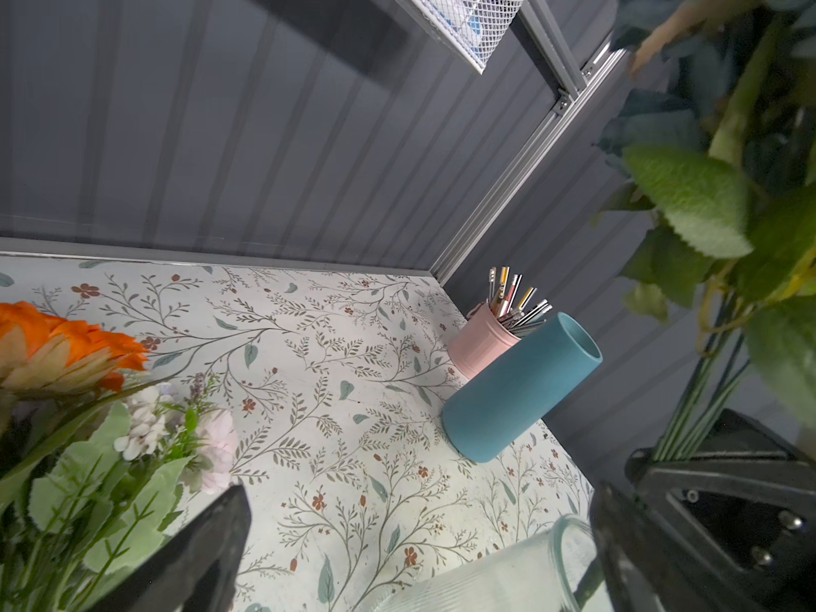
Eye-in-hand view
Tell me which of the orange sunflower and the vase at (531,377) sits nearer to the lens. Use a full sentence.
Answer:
From the camera's viewpoint, the closer of the orange sunflower and the vase at (531,377) is the orange sunflower.
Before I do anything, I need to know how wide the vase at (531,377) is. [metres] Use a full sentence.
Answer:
The span of the vase at (531,377) from edge to edge is 0.086 metres.
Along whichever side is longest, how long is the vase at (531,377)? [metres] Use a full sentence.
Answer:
Based on the photo, the length of the vase at (531,377) is estimated at 0.218 metres.
